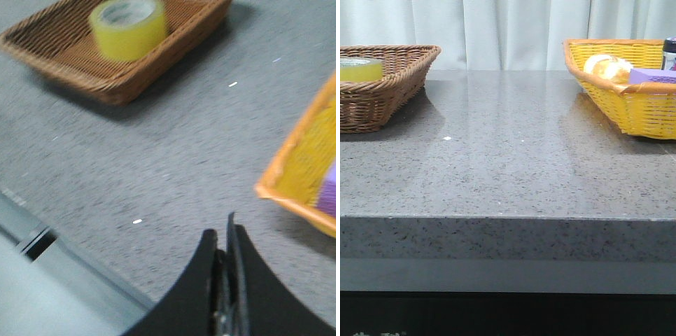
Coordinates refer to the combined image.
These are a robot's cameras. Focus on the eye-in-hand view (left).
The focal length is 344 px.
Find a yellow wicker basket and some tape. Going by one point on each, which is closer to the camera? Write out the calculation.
Yellow wicker basket: at (305, 161), depth: about 33.4 cm
Tape: at (128, 26), depth: about 49.4 cm
Compare the depths: 33.4 < 49.4
Closer: yellow wicker basket
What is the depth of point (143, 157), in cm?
41.6
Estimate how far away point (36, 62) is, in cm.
45.0
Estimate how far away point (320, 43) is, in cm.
55.2
